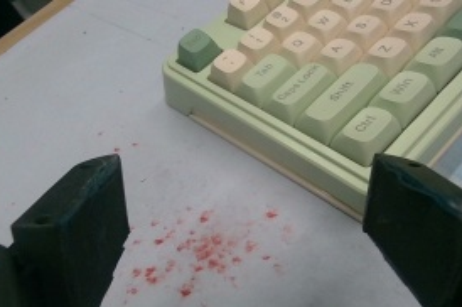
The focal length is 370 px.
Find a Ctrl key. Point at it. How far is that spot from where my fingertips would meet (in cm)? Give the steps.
Where the fingertips would meet: pixel (244, 186), depth ≈ 10.8 cm
Ctrl key: pixel (370, 132), depth ≈ 13.7 cm
Ahead = object depth - fingertip depth = 13.7 - 10.8 = 2.9 cm
Right of the fingertips ≈ 4.9 cm
Down from the fingertips ≈ -2.2 cm
Straight-line distance = sqrt(ahead^2 + right^2 + down^2) = sqrt(2.9^2 + 4.9^2 + (-2.2)^2) = 6.1 cm
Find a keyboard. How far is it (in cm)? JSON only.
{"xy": [331, 81], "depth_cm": 16.1}
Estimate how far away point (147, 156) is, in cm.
21.0
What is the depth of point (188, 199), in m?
0.183
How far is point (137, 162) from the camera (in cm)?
20.9
